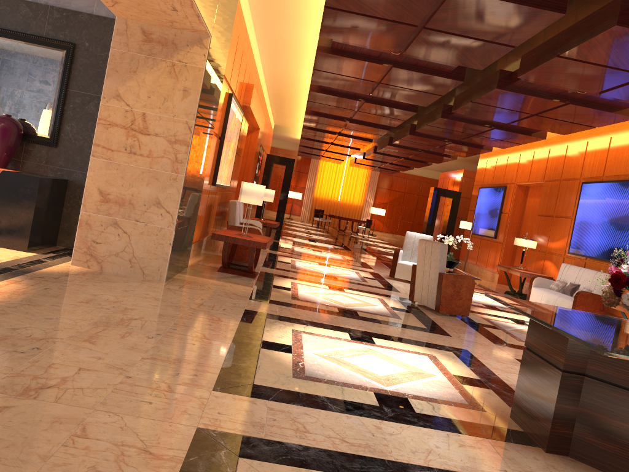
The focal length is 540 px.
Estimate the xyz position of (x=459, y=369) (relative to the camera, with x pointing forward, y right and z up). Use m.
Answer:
(4.72, 1.25, -1.34)

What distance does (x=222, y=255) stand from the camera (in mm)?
7290

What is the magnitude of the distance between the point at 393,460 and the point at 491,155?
1487cm

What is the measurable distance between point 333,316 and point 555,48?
3896 mm

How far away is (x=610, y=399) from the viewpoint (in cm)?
308

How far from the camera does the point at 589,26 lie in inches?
214

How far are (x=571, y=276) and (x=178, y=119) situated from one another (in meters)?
7.80

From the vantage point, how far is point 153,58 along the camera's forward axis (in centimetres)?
590

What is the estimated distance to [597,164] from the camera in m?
10.5

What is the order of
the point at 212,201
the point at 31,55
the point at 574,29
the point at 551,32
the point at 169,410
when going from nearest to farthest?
the point at 169,410
the point at 574,29
the point at 31,55
the point at 551,32
the point at 212,201

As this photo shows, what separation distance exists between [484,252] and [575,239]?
4.75 metres

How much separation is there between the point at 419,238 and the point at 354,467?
335 inches

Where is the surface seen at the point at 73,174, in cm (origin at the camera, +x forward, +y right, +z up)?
(692, -307, 50)

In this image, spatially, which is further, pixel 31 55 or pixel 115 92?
pixel 31 55

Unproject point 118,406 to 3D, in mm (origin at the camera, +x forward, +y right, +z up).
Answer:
(2702, -974, -954)

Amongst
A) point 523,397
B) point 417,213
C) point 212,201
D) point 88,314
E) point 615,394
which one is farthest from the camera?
point 417,213

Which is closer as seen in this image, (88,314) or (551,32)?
(88,314)

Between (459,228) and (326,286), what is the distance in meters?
14.1

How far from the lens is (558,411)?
3.18 m

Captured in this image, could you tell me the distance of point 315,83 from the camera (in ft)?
32.3

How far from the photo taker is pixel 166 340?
393cm

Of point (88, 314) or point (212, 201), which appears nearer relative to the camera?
point (88, 314)

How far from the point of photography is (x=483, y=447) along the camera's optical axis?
10.1 ft
